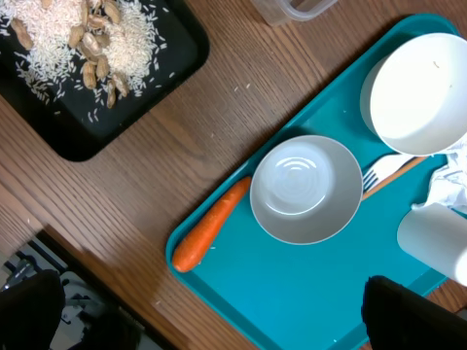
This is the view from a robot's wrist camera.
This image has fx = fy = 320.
Input: What's the depth of the black tray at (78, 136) in this frame?
a: 34.4 cm
b: 106.0 cm
c: 19.6 cm
d: 60.4 cm
Output: a
Input: tool tip to the carrot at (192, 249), distance please
a: 8.7 cm
b: 15.4 cm
c: 27.0 cm
d: 5.0 cm
Output: c
Input: Along the line the hand is pointing, how far ahead of the fingertips does the slim wooden stick at (406, 168) lie?
a: 114.6 cm
b: 55.7 cm
c: 13.1 cm
d: 27.0 cm
Output: d
